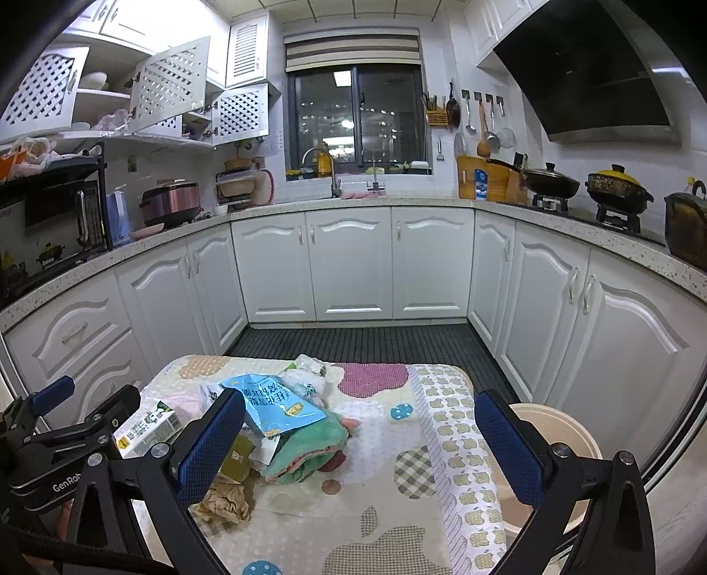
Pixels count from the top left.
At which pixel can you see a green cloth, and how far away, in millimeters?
(309, 446), 255 millimeters
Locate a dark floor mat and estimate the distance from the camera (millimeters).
(362, 345), 1500 millimeters
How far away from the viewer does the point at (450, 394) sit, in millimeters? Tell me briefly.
The distance between the lens and the point at (450, 394) is 383 millimeters.
